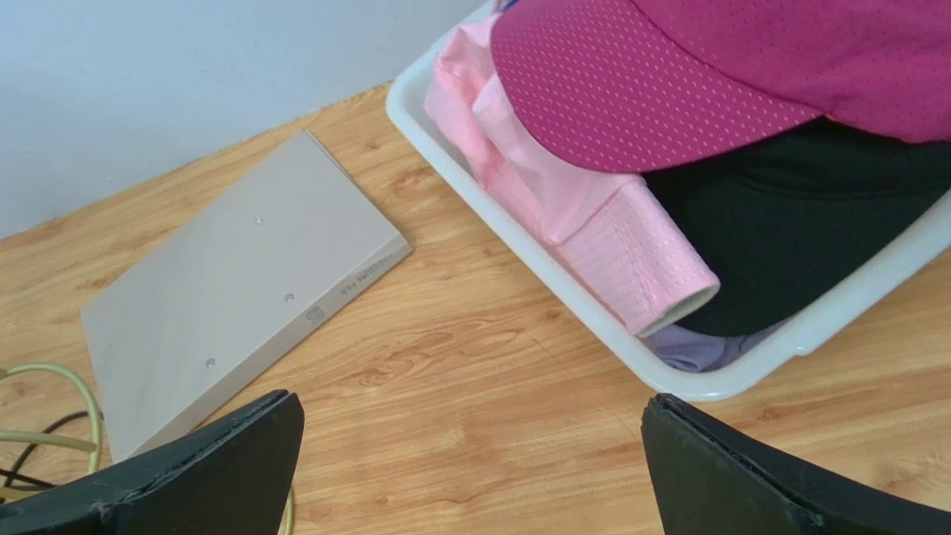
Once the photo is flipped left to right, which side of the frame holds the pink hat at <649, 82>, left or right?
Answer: Left.
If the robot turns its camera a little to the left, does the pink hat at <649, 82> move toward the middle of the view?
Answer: No.
